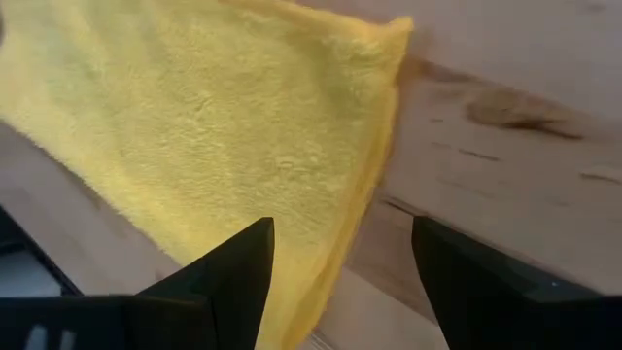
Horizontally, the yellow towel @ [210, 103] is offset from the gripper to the left.
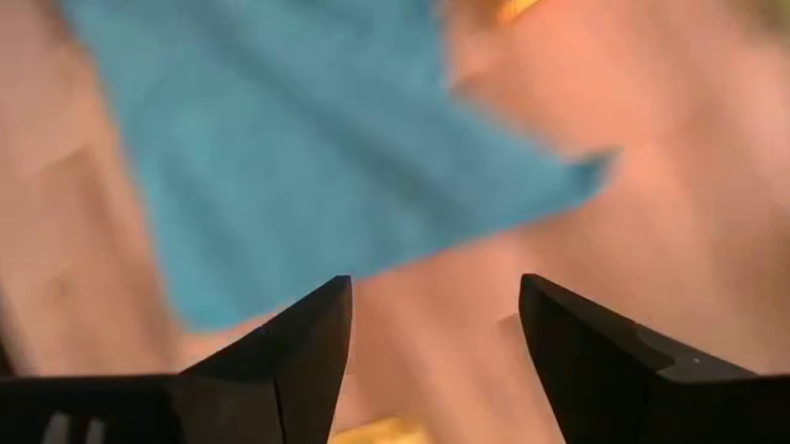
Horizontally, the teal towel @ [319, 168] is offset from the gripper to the left.
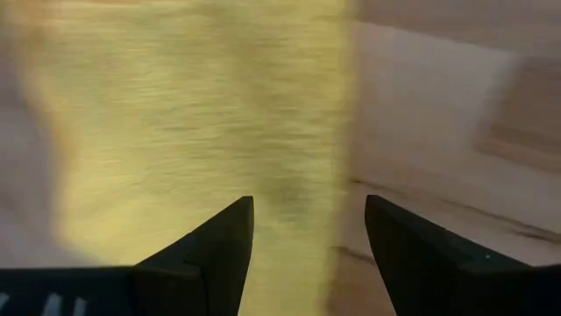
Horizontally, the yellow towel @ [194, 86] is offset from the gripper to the left.
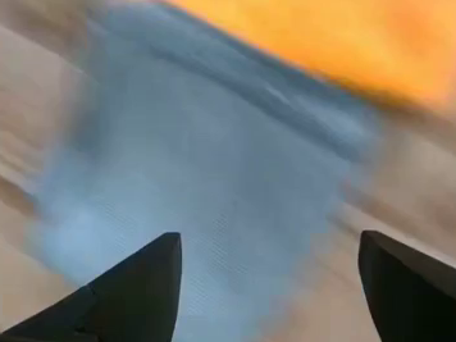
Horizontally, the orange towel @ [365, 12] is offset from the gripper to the right.
